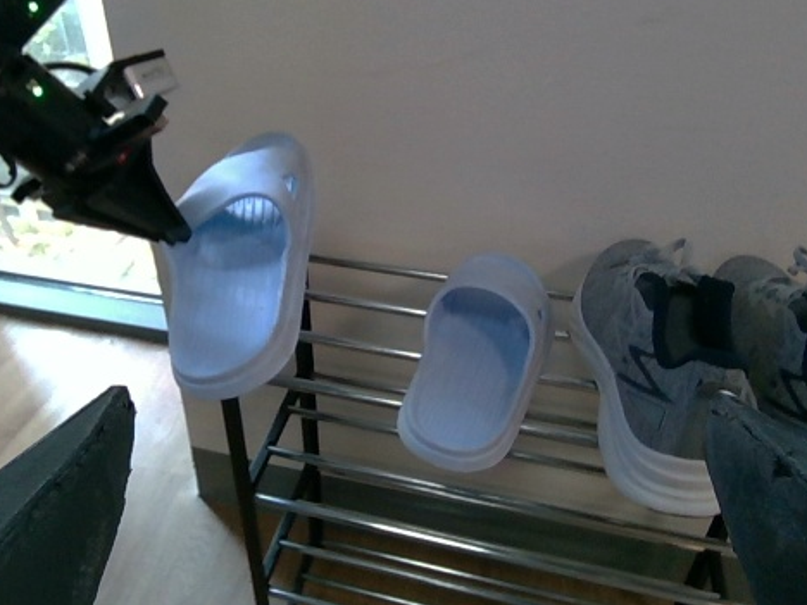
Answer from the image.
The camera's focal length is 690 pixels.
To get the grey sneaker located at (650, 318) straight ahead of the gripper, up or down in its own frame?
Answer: Down
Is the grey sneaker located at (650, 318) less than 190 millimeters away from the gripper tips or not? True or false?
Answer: False
